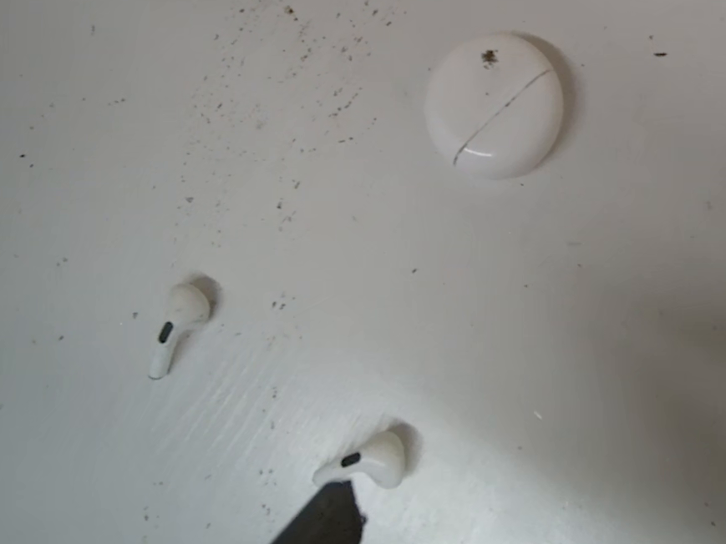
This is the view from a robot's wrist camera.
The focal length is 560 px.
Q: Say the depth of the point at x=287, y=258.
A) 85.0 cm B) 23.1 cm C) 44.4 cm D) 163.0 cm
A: B
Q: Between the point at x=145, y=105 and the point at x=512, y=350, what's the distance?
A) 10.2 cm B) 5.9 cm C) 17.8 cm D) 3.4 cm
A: C
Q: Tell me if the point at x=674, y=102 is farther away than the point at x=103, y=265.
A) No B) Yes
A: A
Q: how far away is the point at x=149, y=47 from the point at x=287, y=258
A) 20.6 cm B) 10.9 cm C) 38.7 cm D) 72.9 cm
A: B
